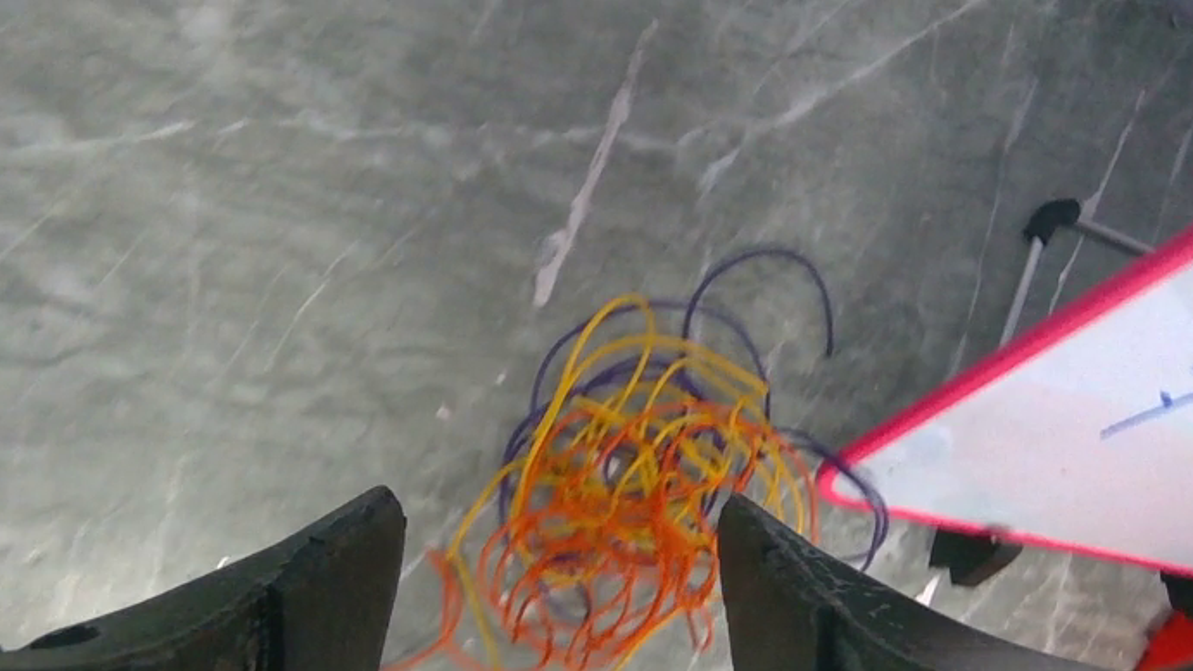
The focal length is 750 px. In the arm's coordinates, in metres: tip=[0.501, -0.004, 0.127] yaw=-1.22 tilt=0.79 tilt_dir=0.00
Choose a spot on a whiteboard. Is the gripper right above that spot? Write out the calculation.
Whiteboard: pixel (1121, 442)
Spot straight below the gripper: (459, 409)
Gap right in the picture ≈ 0.202 m
Gap up in the picture ≈ -0.005 m
Picture right, in the arm's axes = (cos(yaw), sin(yaw)) = (cos(-1.22), sin(-1.22)) = (0.344, -0.939)
Picture up, in the arm's axes = (-sin(yaw), cos(yaw)) = (0.939, 0.344)
Move = gap right · picture right + gap up · picture up = 0.202 · (0.344, -0.939) + (-0.005) · (0.939, 0.344) = (0.065, -0.191) m
Target = tip + move = (0.501, -0.004) + (0.065, -0.191) = (0.566, -0.195) m
Length of the move = √(0.065² + (-0.191)²) = 0.202 m
Lined up (within 0.02 m)? 0.202 ≥ 0.02, so no
